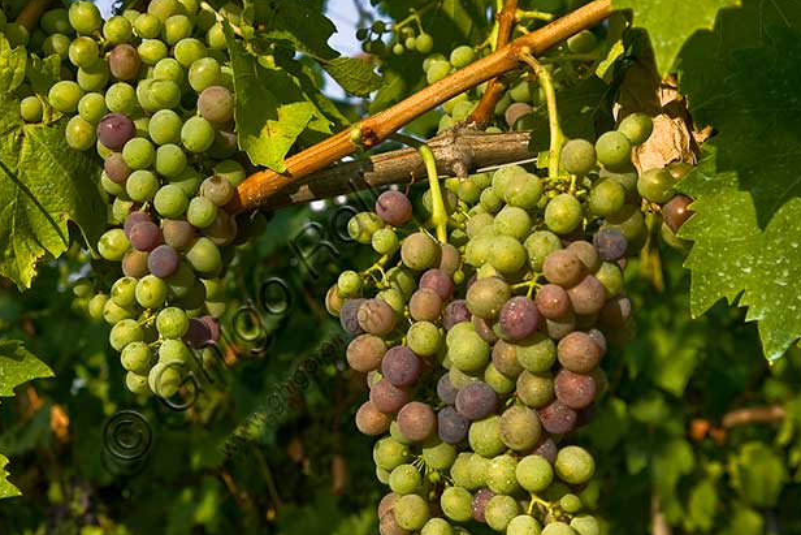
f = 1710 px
Range to the grape bunch seen at (486, 363)?
59.8 cm
